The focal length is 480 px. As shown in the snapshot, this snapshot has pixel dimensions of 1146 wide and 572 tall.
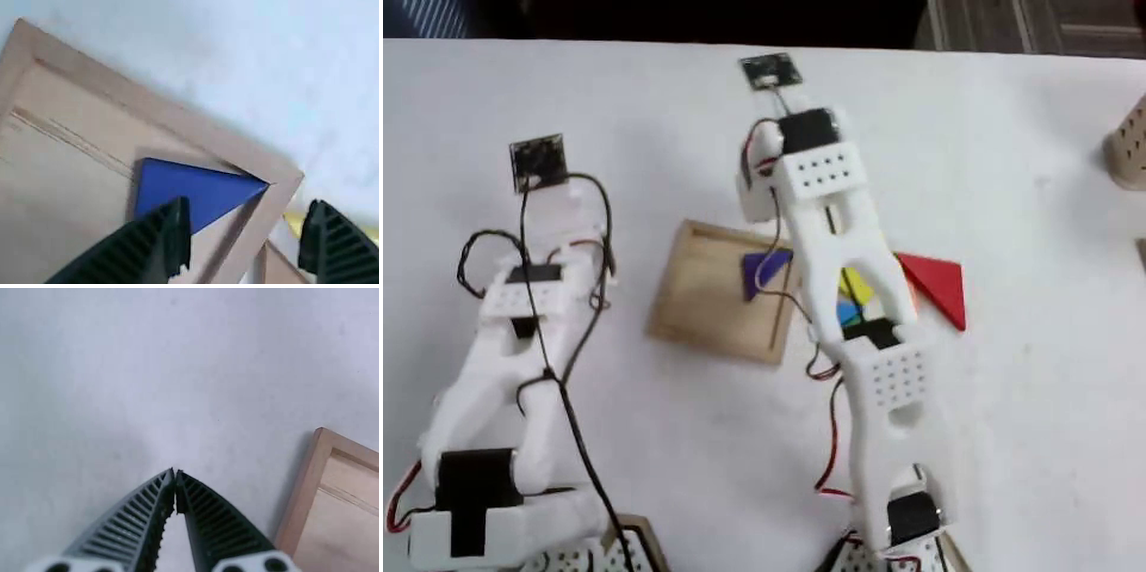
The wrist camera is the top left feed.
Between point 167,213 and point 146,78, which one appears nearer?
point 167,213

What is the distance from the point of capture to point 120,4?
0.192m

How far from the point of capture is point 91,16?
195 millimetres

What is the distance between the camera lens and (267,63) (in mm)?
190

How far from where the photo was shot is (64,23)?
19.6 cm

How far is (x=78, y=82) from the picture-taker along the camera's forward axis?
0.198 metres

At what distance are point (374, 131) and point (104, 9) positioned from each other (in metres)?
0.117

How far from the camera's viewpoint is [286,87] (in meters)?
0.191

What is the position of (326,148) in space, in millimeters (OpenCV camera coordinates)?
(54, 3, 193)

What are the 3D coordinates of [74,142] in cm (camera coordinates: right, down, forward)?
(-4.8, 0.0, 20.5)

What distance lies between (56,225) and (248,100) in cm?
10.0

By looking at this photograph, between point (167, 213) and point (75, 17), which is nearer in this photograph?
point (167, 213)

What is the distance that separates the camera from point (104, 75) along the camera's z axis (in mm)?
194

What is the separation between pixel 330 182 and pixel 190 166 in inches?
2.23

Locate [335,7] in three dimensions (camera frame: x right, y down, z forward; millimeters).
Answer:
(55, -51, 182)

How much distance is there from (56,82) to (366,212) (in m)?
0.138

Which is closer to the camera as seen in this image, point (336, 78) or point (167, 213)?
point (167, 213)

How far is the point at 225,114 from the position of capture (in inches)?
7.79

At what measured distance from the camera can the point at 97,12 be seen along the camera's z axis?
194 mm

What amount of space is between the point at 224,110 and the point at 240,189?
33 mm
